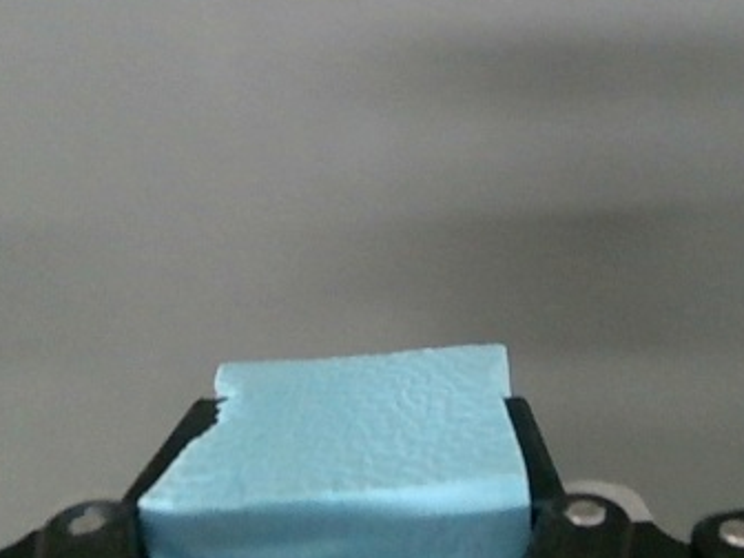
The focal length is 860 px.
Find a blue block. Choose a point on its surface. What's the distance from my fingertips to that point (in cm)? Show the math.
Where the fingertips would meet: at (362, 477), depth ≈ 16.4 cm
Blue block: at (337, 532), depth ≈ 12.5 cm
Forward = object depth - fingertip depth = 12.5 - 16.4 = -3.9 cm
Right of the fingertips ≈ -0.1 cm
Down from the fingertips ≈ -0.7 cm
Total distance = sqrt(forward^2 + right^2 + down^2) = sqrt((-3.9)^2 + (-0.1)^2 + (-0.7)^2) = 4.0 cm
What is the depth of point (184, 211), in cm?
38.6
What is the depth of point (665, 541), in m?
0.116
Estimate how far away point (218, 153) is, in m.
0.380
